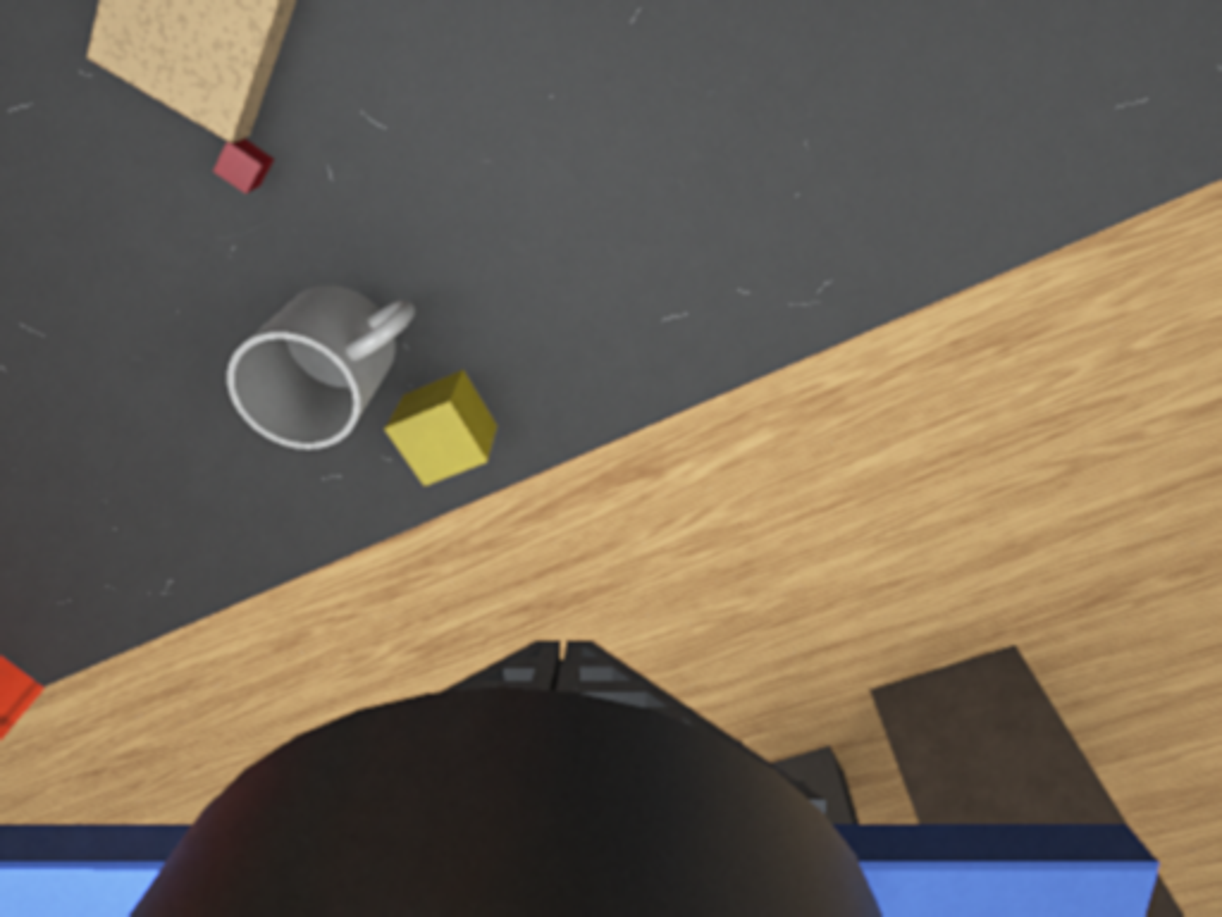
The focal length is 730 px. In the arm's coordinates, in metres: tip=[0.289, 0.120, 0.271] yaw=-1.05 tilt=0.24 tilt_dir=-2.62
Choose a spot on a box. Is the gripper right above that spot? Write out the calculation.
Box: at (194, 53)
Where the gripper would land: (600, 200)
Error right in the picture ~ -0.207 m
Error up in the picture ~ 0.081 m
Picture right, in the arm's axes = (cos(yaw), sin(yaw)) = (cos(-1.05), sin(-1.05)) = (0.498, -0.867)
Picture up, in the arm's axes = (-sin(yaw), cos(yaw)) = (0.867, 0.498)
Move = error right * picture right + error up * picture up = -0.207 * (0.498, -0.867) + 0.081 * (0.867, 0.498) = (-0.033, 0.220) m
Target = tip + move = (0.289, 0.120) + (-0.033, 0.220) = (0.256, 0.340) m
Length of the move = sqrt((-0.033)**2 + 0.220**2) = 0.222 m
Lined up (within 0.02 m)? 0.222 >= 0.02, so no
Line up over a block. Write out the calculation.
Block: at (244, 165)
Where the gripper would land: (600, 200)
Error right in the picture ~ -0.199 m
Error up in the picture ~ 0.025 m
Picture right, in the arm's axes = (cos(yaw), sin(yaw)) = (cos(-1.05), sin(-1.05)) = (0.498, -0.867)
Picture up, in the arm's axes = (-sin(yaw), cos(yaw)) = (0.867, 0.498)
Move = error right * picture right + error up * picture up = -0.199 * (0.498, -0.867) + 0.025 * (0.867, 0.498) = (-0.077, 0.185) m
Target = tip + move = (0.289, 0.120) + (-0.077, 0.185) = (0.212, 0.305) m
Length of the move = sqrt((-0.077)**2 + 0.185**2) = 0.200 m
Lined up already (within 0.02 m)? 0.200 >= 0.02, so no
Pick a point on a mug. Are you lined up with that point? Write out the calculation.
Mug: at (304, 378)
Where the gripper would land: (600, 200)
Error right in the picture ~ -0.200 m
Error up in the picture ~ -0.110 m
Picture right, in the arm's axes = (cos(yaw), sin(yaw)) = (cos(-1.05), sin(-1.05)) = (0.498, -0.867)
Picture up, in the arm's axes = (-sin(yaw), cos(yaw)) = (0.867, 0.498)
Move = error right * picture right + error up * picture up = -0.200 * (0.498, -0.867) + (-0.110) * (0.867, 0.498) = (-0.195, 0.119) m
Target = tip + move = (0.289, 0.120) + (-0.195, 0.119) = (0.094, 0.239) m
Length of the move = sqrt((-0.195)**2 + 0.119**2) = 0.228 m
Lined up (within 0.02 m)? 0.228 >= 0.02, so no
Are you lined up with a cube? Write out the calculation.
Cube: at (442, 428)
Where the gripper would land: (600, 200)
Error right in the picture ~ -0.102 m
Error up in the picture ~ -0.128 m
Picture right, in the arm's axes = (cos(yaw), sin(yaw)) = (cos(-1.05), sin(-1.05)) = (0.498, -0.867)
Picture up, in the arm's axes = (-sin(yaw), cos(yaw)) = (0.867, 0.498)
Move = error right * picture right + error up * picture up = -0.102 * (0.498, -0.867) + (-0.128) * (0.867, 0.498) = (-0.162, 0.025) m
Target = tip + move = (0.289, 0.120) + (-0.162, 0.025) = (0.127, 0.145) m
Length of the move = sqrt((-0.162)**2 + 0.025**2) = 0.164 m
Lined up (within 0.02 m)? 0.164 >= 0.02, so no
